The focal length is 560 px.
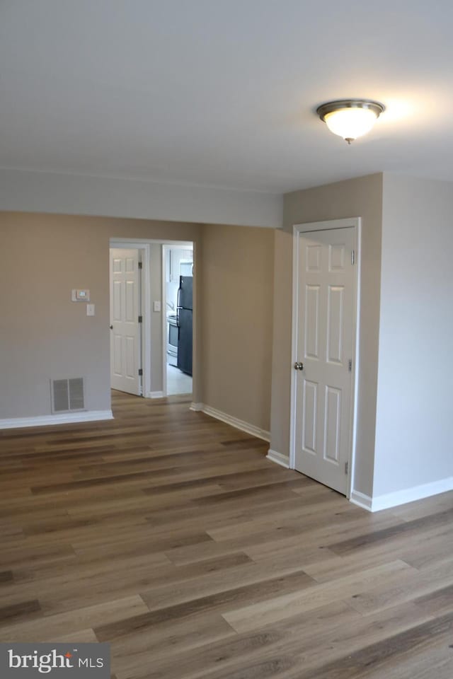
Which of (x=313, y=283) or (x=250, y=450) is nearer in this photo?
(x=313, y=283)

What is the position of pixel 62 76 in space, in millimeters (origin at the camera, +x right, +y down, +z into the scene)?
(-599, -962, 2059)

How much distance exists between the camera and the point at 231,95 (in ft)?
7.37

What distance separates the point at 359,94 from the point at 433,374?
8.25 ft

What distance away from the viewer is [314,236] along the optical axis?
4430mm

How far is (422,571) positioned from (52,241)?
4699 millimetres

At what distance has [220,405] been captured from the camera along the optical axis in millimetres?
6535

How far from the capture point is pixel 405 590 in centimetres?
299

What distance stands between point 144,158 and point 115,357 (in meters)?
5.02

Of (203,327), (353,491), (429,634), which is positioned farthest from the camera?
(203,327)

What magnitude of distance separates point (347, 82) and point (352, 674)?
2.37 meters

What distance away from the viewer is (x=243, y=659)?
95.8 inches

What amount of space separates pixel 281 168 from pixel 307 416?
199cm

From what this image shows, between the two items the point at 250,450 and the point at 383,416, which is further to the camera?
the point at 250,450

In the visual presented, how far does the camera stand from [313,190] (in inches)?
175

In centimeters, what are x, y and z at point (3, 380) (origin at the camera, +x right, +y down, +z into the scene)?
(-232, 42, 586)

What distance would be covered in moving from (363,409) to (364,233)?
4.10 ft

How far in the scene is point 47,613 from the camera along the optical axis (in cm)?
271

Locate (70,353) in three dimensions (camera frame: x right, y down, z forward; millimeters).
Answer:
(-1714, 159, 6180)

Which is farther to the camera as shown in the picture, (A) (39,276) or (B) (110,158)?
(A) (39,276)

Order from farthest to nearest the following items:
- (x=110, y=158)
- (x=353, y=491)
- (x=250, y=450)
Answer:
(x=250, y=450) > (x=353, y=491) > (x=110, y=158)

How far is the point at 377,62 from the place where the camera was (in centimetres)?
191

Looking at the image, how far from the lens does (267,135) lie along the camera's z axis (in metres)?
2.86
